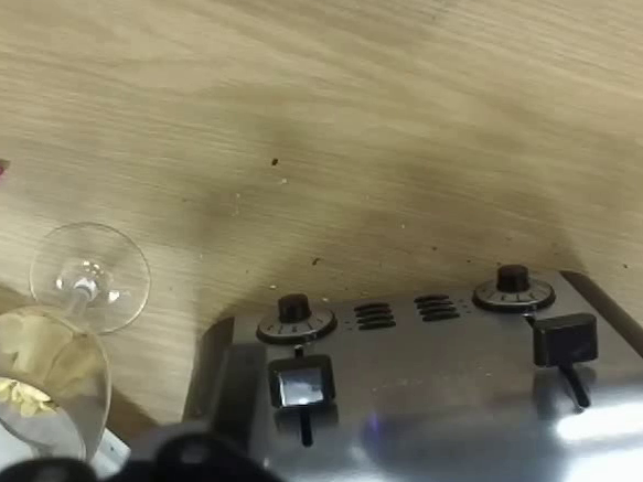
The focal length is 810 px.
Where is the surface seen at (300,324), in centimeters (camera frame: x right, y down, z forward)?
(-1.3, 5.2, 50.0)

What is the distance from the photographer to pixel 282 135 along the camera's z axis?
518mm

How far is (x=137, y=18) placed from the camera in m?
0.489

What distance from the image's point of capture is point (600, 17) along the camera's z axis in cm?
51.0

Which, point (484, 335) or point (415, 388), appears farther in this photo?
point (484, 335)

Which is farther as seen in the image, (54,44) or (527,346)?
(54,44)

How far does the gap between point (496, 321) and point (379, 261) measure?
100mm

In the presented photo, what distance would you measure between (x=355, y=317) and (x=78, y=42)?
0.237 meters

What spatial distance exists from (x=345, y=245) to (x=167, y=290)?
0.404 ft

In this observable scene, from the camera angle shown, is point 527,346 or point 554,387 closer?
point 554,387

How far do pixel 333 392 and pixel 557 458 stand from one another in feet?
0.388

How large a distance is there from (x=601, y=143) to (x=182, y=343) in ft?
1.027

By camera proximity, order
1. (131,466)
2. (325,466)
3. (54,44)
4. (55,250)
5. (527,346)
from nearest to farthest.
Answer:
(131,466) < (325,466) < (527,346) < (54,44) < (55,250)

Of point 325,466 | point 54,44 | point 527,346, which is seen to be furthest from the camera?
point 54,44

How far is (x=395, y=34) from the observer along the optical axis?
1.656 feet

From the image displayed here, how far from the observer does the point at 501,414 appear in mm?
408

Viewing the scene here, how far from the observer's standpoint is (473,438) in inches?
15.89

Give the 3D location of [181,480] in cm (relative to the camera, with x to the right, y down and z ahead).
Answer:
(-1.9, 3.2, 10.8)

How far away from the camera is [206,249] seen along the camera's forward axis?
536 mm

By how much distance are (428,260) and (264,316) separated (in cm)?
11.9

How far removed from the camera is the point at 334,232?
0.541 metres

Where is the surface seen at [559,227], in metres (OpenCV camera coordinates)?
(0.164, -0.009, 0.554)

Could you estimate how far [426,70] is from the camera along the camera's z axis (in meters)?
0.513
